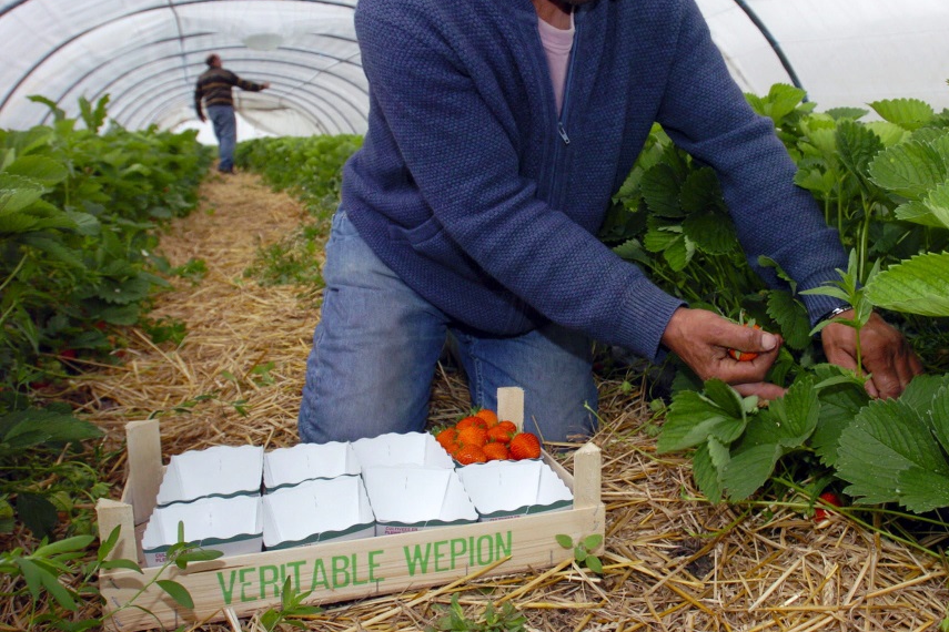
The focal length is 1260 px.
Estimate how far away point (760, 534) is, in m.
1.304
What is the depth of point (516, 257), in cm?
142.3
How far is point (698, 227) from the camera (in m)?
1.516
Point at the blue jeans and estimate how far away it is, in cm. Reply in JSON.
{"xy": [409, 353], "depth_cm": 171.2}
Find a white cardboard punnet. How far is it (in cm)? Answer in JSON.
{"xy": [205, 526], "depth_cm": 125.2}
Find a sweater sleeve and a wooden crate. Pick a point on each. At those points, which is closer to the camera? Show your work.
Sweater sleeve: pixel (498, 193), depth ~ 141.9 cm
Wooden crate: pixel (332, 558), depth ~ 121.3 cm
Compare the depths: 121.3 < 141.9
Closer: wooden crate
